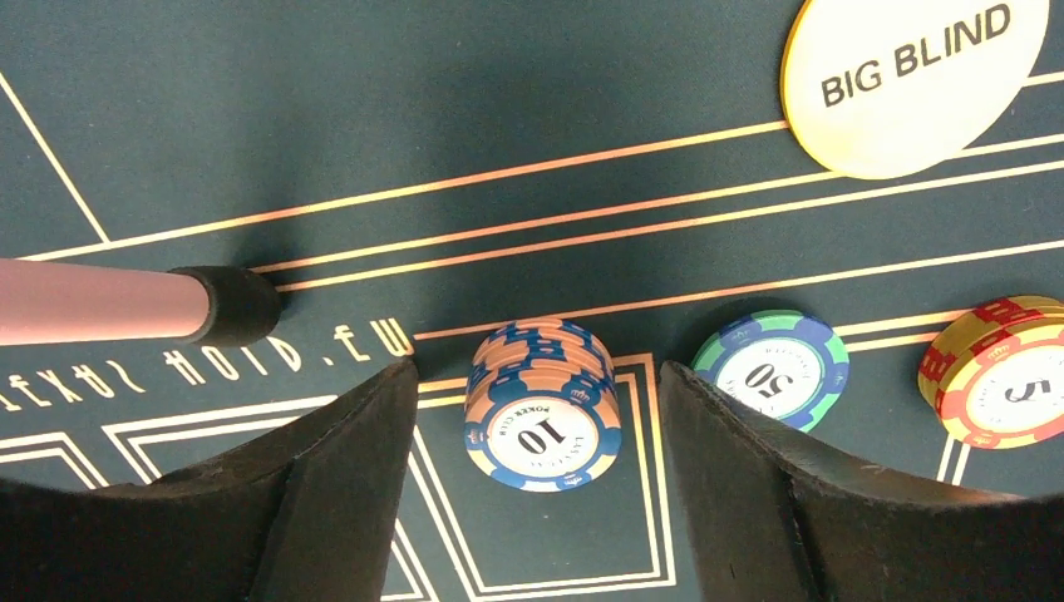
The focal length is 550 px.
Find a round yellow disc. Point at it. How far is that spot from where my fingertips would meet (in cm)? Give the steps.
Where the fingertips would meet: pixel (534, 405), depth ≈ 14.8 cm
Round yellow disc: pixel (906, 69), depth ≈ 10.6 cm
Forward = object depth - fingertip depth = 10.6 - 14.8 = -4.2 cm
Right of the fingertips ≈ 7.4 cm
Down from the fingertips ≈ -7.3 cm
Straight-line distance = sqrt(forward^2 + right^2 + down^2) = sqrt((-4.2)^2 + 7.4^2 + (-7.3)^2) = 11.2 cm
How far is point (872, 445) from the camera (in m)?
0.163
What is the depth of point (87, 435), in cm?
16.9
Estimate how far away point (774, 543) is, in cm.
7.8
